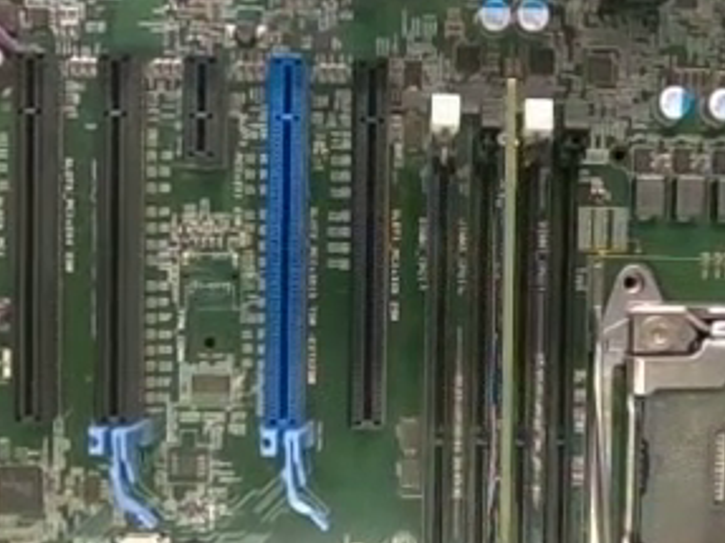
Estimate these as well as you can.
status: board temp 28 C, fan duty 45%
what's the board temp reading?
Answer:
28 C
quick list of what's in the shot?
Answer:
green circuit board, expansion slots, memory slots, capacitors, metal socket frame
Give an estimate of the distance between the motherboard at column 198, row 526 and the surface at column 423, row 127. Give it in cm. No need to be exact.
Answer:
about 12 cm
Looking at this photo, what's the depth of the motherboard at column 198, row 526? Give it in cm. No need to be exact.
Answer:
about 25 cm
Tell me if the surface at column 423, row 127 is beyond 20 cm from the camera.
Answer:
yes
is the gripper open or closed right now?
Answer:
can't tell, no gripper in view
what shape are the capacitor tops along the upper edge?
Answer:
round
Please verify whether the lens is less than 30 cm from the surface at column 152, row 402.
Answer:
yes
